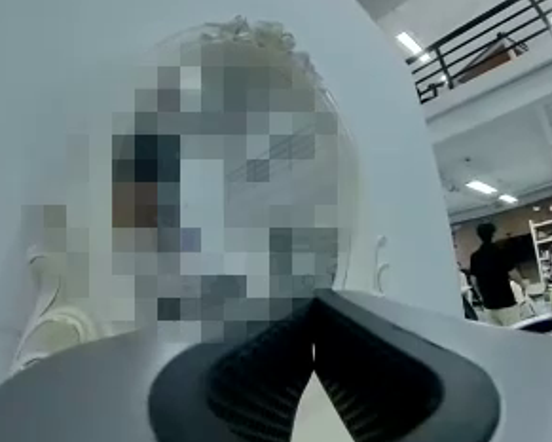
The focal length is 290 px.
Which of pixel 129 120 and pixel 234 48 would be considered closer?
pixel 129 120

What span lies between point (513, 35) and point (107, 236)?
411.9cm

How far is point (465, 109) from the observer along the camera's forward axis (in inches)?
98.90

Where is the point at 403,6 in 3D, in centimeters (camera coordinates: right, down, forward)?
(200.2, -332.6, 339.5)

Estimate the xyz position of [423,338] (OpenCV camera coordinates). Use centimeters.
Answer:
(4.3, 3.7, 8.0)

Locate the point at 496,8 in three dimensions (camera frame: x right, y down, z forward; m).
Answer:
(2.624, -2.390, 2.170)

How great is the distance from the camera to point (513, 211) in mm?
5391

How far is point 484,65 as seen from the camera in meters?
2.439

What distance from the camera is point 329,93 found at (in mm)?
601

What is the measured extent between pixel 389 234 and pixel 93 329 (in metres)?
0.600

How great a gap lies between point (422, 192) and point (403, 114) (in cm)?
30.7

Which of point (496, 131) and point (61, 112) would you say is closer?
point (61, 112)

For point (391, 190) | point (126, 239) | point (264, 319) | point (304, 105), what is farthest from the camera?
point (391, 190)

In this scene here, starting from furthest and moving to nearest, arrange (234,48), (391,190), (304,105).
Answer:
(391,190) → (304,105) → (234,48)

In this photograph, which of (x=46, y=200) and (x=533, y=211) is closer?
(x=46, y=200)

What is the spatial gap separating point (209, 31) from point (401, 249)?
653mm

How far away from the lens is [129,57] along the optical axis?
36.3cm

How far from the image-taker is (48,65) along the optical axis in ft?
0.990

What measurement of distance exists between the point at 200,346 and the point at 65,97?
393 mm

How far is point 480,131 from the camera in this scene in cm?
274.1

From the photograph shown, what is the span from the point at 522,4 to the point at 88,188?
4293 millimetres

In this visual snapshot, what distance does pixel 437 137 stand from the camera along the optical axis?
2.808 metres

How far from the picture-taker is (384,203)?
0.673m
